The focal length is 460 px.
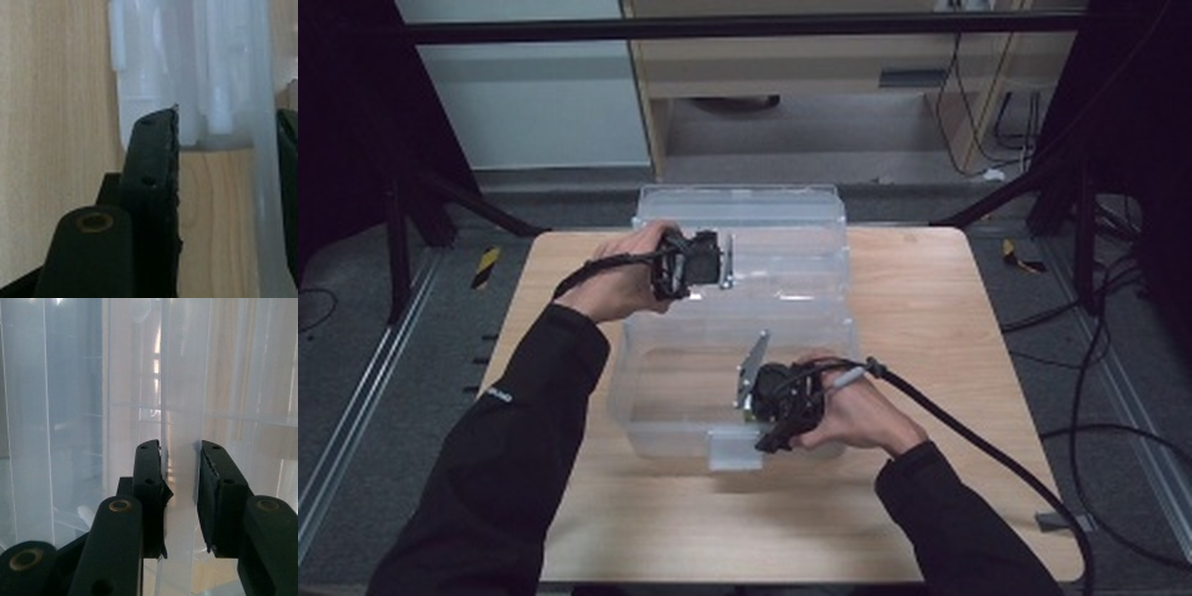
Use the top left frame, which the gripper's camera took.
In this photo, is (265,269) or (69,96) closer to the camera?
(265,269)

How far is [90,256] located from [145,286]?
0.019m

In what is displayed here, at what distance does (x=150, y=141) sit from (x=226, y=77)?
2.0 centimetres

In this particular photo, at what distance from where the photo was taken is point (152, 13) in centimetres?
16.9

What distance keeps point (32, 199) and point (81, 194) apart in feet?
0.063

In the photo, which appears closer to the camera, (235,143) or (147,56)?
(235,143)

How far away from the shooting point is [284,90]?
0.571 ft

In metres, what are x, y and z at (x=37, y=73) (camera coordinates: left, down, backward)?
(0.044, -0.030, -0.184)

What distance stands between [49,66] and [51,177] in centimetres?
4.3

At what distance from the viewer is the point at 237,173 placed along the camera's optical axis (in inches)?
6.94

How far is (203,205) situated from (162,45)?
0.062 metres

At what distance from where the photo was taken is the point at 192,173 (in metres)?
0.179

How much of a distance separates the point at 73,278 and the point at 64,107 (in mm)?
127

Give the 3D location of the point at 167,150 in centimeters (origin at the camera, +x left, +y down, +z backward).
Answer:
(-0.4, 0.0, -9.0)

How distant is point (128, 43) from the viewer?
0.174 metres

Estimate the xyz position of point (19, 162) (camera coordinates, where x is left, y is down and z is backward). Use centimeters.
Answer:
(5.0, 0.5, -18.6)

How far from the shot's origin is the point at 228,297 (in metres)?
0.178

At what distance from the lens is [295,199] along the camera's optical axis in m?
0.086

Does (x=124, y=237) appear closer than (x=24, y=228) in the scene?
Yes

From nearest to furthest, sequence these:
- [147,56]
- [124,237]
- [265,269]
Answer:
[124,237] → [265,269] → [147,56]

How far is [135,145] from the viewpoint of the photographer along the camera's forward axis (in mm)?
92

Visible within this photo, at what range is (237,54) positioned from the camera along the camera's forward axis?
0.090m

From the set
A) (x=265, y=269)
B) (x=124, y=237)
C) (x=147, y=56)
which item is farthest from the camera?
(x=147, y=56)
